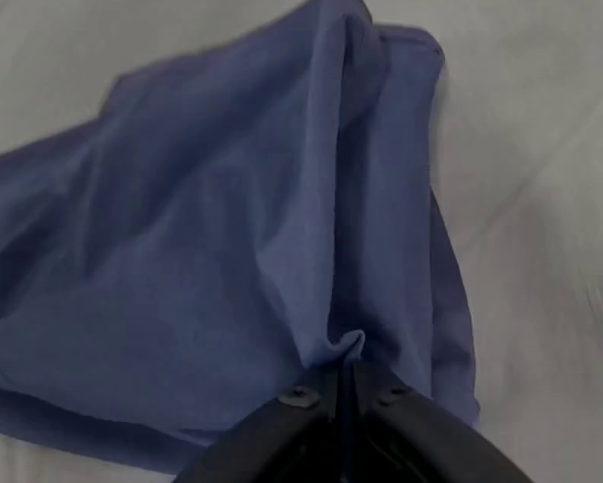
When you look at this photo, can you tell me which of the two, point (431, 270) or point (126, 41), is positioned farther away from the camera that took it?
point (126, 41)
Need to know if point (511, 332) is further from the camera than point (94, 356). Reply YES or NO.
NO.
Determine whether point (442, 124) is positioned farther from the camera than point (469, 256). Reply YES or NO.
YES.
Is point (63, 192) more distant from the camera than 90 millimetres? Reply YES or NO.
YES.
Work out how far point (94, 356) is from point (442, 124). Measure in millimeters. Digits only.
195
